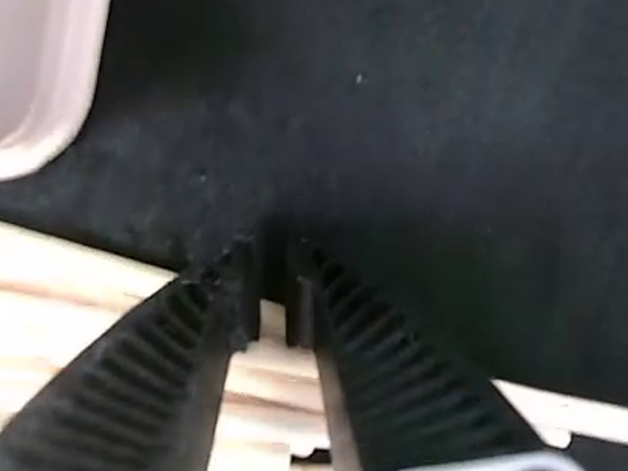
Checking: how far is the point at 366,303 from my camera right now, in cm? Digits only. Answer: 11.2
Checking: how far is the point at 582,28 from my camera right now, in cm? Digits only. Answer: 11.5
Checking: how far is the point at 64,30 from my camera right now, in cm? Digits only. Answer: 11.3
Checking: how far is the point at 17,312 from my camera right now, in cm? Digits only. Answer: 12.1
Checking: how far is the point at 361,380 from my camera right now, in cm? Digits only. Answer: 9.9
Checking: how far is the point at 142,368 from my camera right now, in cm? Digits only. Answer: 9.9
